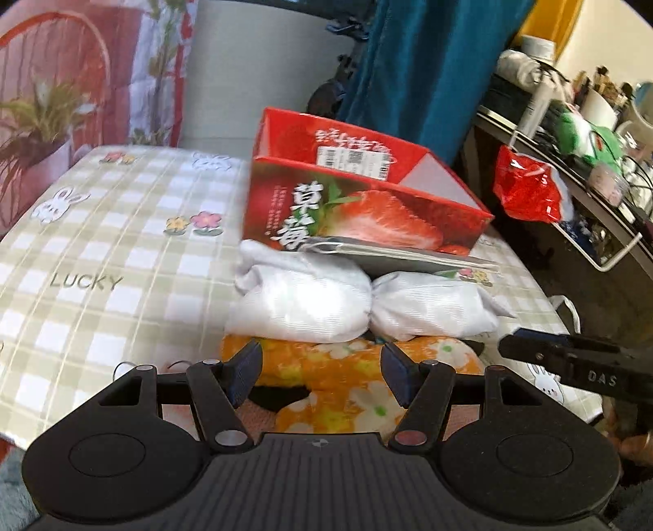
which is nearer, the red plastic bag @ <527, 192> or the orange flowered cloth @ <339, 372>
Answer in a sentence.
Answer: Between the red plastic bag @ <527, 192> and the orange flowered cloth @ <339, 372>, the lens is nearest to the orange flowered cloth.
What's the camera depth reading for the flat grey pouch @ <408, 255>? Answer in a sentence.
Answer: The image puts the flat grey pouch @ <408, 255> at a depth of 25cm.
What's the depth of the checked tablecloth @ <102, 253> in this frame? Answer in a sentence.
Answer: Relative to the camera, the checked tablecloth @ <102, 253> sits at a depth of 29cm.
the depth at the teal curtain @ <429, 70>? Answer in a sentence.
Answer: Looking through the camera, the teal curtain @ <429, 70> is about 48cm away.
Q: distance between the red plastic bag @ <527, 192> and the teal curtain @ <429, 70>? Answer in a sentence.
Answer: Measured point to point, the red plastic bag @ <527, 192> and the teal curtain @ <429, 70> are 31cm apart.
